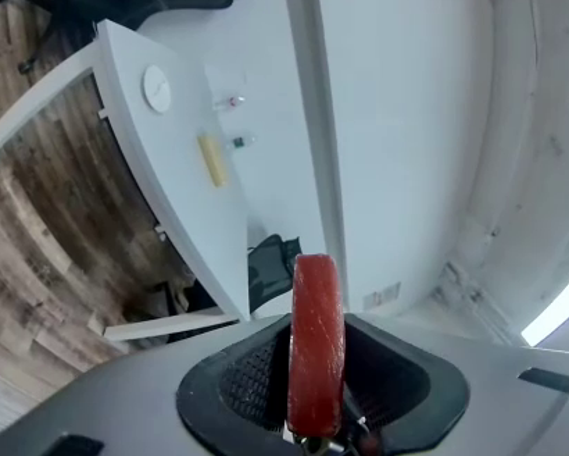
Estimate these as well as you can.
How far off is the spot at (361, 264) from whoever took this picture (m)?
By my estimate, the spot at (361, 264) is 2.18 m from the camera.
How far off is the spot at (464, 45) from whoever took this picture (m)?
By my estimate, the spot at (464, 45) is 0.92 m from the camera.
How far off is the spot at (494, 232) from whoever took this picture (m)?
By my estimate, the spot at (494, 232) is 1.56 m from the camera.
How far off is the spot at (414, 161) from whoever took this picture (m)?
By my estimate, the spot at (414, 161) is 1.51 m from the camera.
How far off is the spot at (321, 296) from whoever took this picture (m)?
By my estimate, the spot at (321, 296) is 0.09 m from the camera.
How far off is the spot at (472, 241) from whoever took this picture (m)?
By my estimate, the spot at (472, 241) is 1.99 m from the camera.
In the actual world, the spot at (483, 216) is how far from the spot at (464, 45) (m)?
The spot at (483, 216) and the spot at (464, 45) are 1.78 m apart.
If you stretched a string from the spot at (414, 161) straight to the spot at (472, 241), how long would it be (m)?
The straight-line distance between the spot at (414, 161) and the spot at (472, 241) is 1.51 m.
